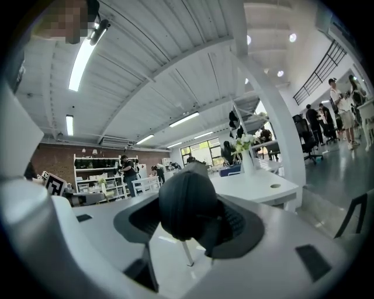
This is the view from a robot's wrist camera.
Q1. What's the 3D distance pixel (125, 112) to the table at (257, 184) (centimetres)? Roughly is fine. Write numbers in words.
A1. Three hundred fifty-five centimetres.

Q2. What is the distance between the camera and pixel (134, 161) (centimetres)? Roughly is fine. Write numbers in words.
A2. Four hundred forty-five centimetres.

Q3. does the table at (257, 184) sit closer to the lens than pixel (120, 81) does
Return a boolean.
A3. True

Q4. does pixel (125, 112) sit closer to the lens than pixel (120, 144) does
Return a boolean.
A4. True

